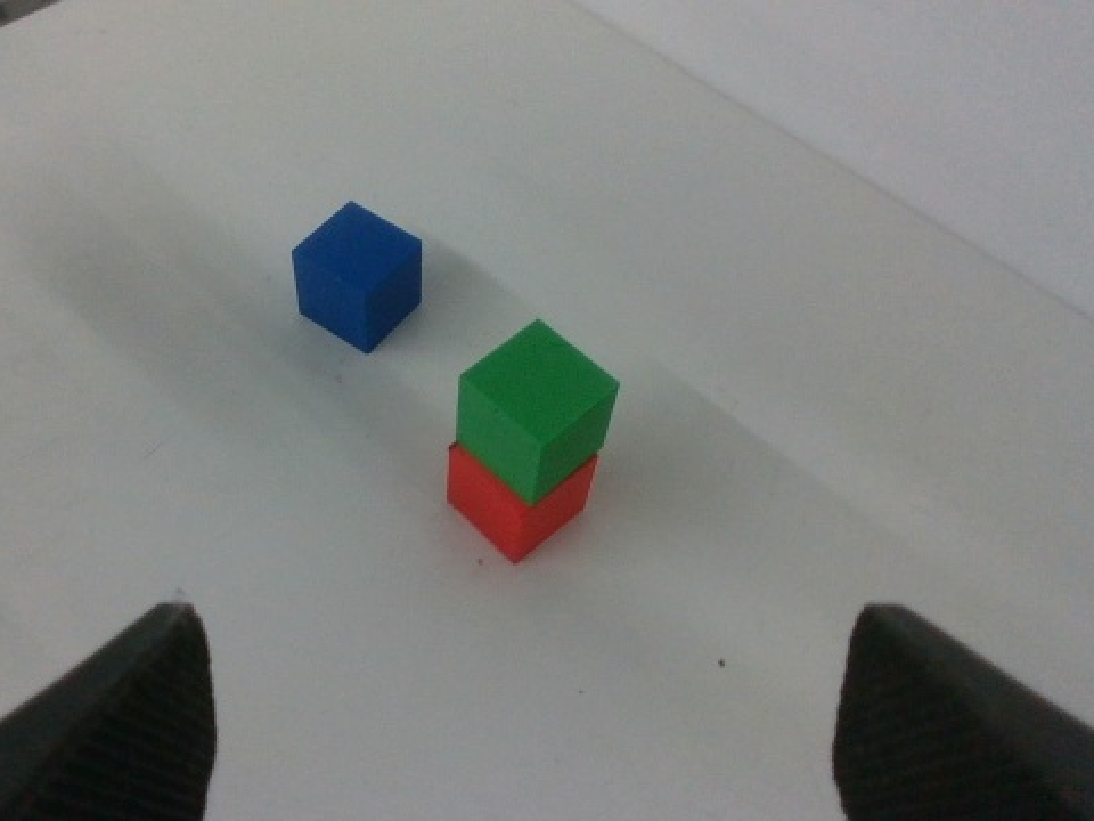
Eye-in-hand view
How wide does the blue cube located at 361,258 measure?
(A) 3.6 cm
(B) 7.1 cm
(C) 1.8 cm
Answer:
B
